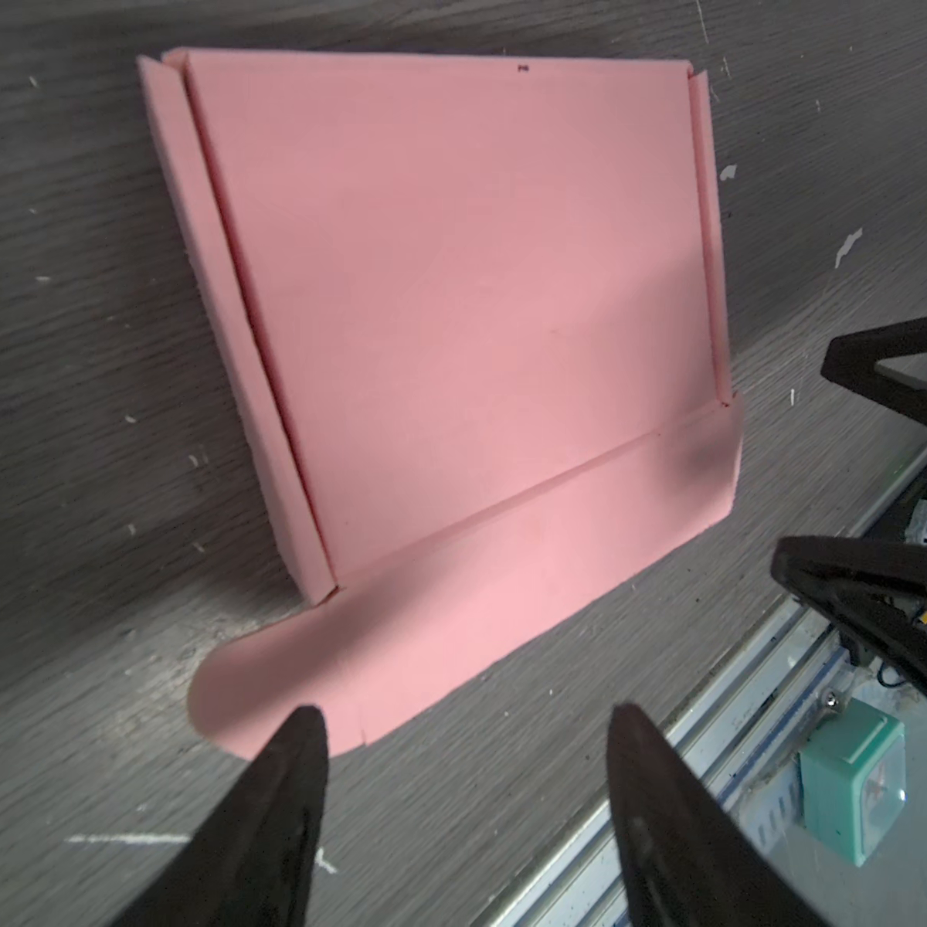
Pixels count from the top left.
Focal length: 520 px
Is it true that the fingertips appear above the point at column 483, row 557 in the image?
no
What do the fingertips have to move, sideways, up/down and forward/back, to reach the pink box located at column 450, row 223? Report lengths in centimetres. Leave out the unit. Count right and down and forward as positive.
(-0.1, -7.6, 7.0)
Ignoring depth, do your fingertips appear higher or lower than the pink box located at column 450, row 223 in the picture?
lower
